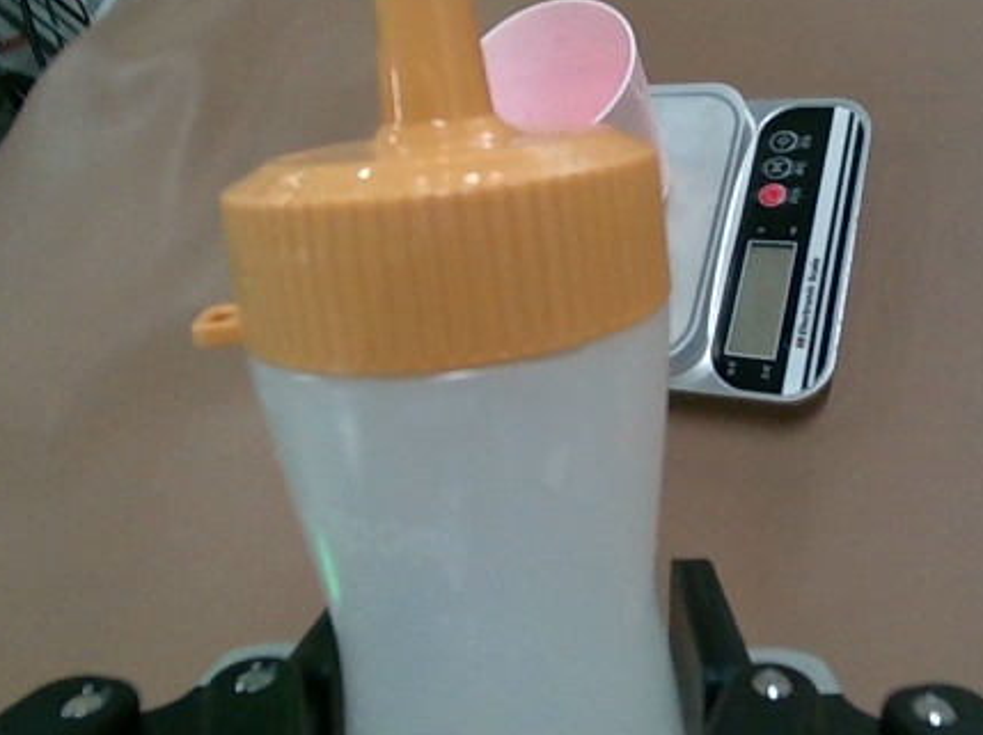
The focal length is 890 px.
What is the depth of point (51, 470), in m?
0.512
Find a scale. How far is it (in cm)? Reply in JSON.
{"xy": [766, 175], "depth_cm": 39.9}
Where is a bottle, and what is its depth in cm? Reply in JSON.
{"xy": [450, 312], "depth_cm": 8.3}
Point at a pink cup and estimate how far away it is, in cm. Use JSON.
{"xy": [562, 60], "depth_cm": 36.8}
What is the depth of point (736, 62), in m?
0.460
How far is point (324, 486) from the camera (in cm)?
9.3
